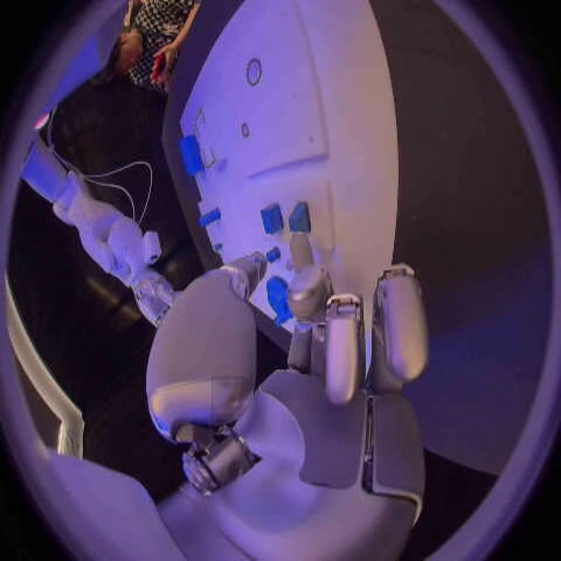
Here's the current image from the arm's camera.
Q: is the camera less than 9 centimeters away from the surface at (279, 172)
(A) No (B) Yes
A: (A)
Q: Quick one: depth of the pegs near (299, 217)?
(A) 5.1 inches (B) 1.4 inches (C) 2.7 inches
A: (A)
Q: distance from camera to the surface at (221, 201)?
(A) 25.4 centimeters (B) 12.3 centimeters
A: (A)
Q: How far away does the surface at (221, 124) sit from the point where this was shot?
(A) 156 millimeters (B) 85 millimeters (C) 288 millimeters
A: (A)
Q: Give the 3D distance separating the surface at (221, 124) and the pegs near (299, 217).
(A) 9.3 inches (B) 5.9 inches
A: (B)
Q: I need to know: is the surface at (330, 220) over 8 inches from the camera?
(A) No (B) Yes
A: (A)
